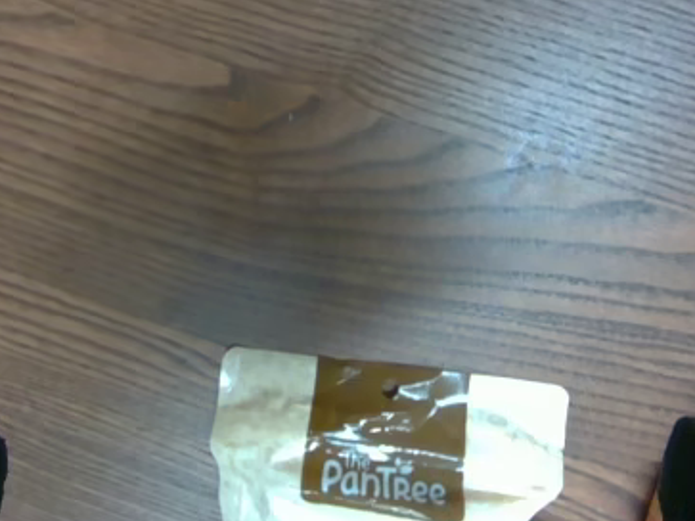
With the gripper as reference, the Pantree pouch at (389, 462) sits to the right.
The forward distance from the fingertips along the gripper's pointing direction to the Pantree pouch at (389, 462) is 5.1 in.
